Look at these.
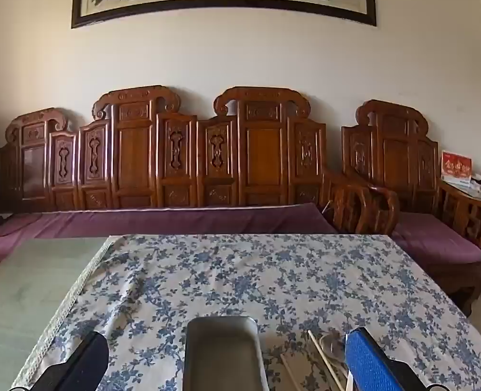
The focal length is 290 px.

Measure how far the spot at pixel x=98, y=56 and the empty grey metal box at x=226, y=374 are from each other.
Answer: It's about 1763mm.
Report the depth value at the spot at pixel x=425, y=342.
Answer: Maybe 467mm.
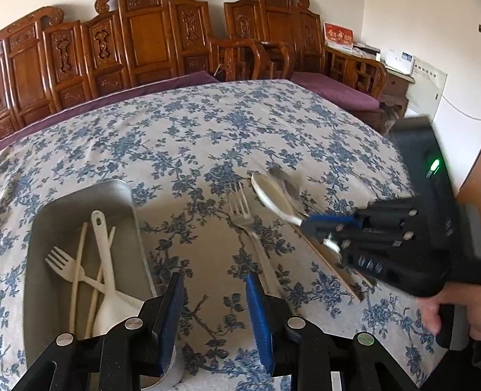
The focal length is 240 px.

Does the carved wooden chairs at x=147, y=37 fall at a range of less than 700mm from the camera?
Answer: No.
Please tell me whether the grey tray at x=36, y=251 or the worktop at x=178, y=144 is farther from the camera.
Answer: The worktop lies farther out.
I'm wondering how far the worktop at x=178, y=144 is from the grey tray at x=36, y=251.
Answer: It comes to 279mm.
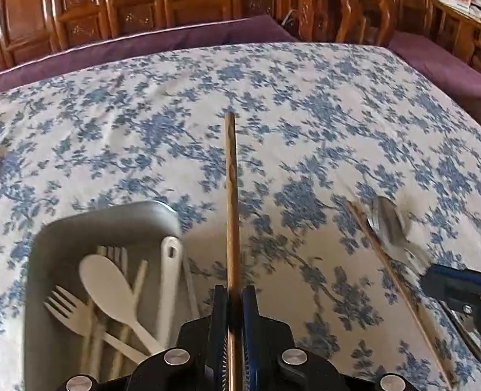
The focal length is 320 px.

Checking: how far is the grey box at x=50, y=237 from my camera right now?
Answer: Somewhere near 220mm.
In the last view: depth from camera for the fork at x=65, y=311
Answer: It's roughly 208mm from the lens.
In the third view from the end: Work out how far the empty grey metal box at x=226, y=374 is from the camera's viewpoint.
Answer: It's 417mm away.
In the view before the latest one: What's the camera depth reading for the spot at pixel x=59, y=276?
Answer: Looks like 187mm.
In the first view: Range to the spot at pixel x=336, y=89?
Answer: 1581mm from the camera.
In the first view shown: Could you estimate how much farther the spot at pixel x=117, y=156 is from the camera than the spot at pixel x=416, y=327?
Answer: Roughly 1039mm.
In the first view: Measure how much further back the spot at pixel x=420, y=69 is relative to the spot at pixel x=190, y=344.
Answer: Looks like 1077mm.
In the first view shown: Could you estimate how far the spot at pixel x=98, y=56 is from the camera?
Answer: About 1474mm from the camera.
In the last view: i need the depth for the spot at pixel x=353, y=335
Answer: That's 218mm.
